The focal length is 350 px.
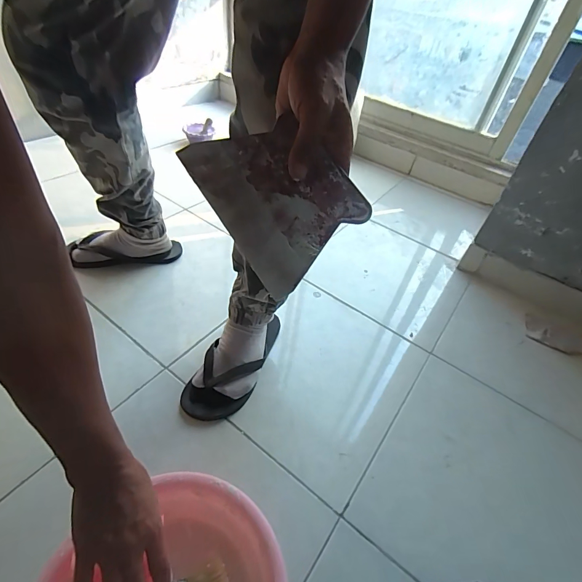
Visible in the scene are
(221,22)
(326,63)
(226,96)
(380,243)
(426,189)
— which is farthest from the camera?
(226,96)

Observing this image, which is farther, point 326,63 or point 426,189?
point 426,189

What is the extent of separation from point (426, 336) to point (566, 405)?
30.3 centimetres

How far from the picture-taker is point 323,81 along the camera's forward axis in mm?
297

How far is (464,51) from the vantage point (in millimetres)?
1196

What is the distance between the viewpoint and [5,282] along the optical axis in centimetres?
23.6

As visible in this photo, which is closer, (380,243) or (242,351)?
(242,351)

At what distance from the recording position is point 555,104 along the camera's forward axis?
2.362 ft

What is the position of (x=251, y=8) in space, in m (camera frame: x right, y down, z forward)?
(-0.039, -0.283, 0.349)

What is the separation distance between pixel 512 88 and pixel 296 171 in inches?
48.74

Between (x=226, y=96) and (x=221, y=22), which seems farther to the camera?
(x=226, y=96)

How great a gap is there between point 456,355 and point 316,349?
328 mm

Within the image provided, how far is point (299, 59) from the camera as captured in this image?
0.306 metres

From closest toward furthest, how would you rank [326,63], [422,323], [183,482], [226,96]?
[326,63]
[183,482]
[422,323]
[226,96]

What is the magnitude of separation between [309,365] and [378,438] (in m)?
0.191

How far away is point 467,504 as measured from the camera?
0.576 metres

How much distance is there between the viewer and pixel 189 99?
1.646 m

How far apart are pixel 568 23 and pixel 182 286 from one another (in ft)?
4.242

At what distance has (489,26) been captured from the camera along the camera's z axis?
112.4 cm

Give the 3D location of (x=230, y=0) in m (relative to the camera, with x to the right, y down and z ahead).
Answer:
(-0.269, -1.292, 1.542)

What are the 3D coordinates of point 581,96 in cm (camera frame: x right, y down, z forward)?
(57.6, -38.4, 68.7)

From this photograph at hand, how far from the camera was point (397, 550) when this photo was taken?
510 mm

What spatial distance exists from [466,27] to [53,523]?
5.466 feet
